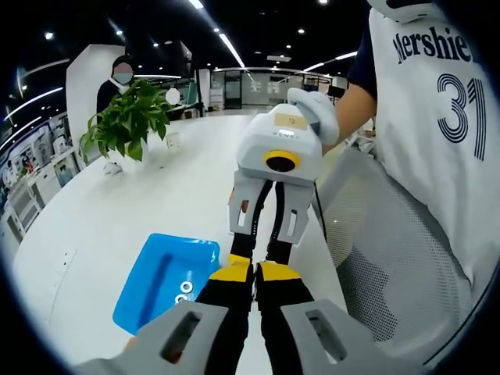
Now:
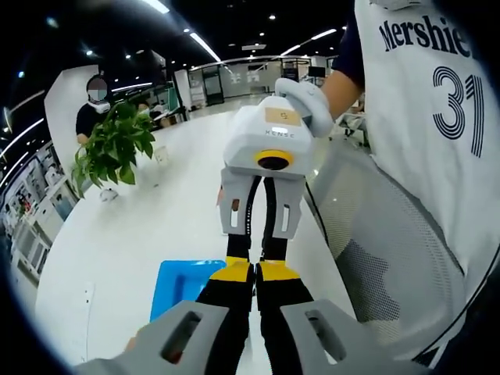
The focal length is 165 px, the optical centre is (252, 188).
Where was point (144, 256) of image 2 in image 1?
[135, 231]
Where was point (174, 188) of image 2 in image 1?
[180, 173]
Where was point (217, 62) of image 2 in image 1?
[241, 67]
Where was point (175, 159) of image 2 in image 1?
[185, 148]
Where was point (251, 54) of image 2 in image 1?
[275, 65]
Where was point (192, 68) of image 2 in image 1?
[216, 69]
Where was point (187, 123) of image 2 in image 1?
[203, 118]
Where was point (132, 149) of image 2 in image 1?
[145, 128]
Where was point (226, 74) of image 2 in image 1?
[247, 81]
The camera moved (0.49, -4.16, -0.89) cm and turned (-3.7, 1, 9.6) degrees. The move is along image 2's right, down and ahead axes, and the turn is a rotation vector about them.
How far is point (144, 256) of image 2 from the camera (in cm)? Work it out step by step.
Same point in image 1: (135, 231)
Lens distortion: too large to triangulate
Estimated depth ≈ 30.5 cm
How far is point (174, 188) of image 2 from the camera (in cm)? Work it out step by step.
Same point in image 1: (180, 173)
Lens distortion: too large to triangulate
Estimated depth ≈ 51.8 cm
